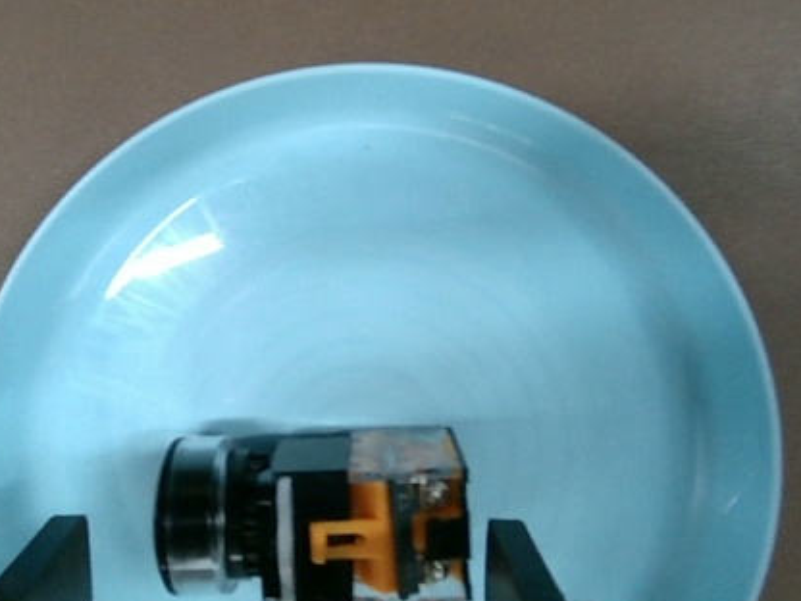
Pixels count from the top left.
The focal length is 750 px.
Pointing the fingers straight at the switch calls for a shift of 0.010 m to the right and 0.016 m up.
The depth of the switch is 0.151 m.
